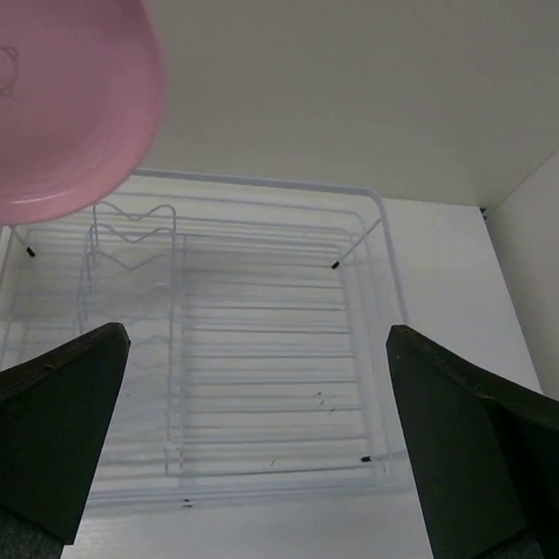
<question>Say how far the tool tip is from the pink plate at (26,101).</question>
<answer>The gap is 215 mm.</answer>
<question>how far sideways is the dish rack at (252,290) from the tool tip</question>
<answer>Best guess: 21 mm left.</answer>
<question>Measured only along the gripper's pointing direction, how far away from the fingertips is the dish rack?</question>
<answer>Still 257 mm.</answer>
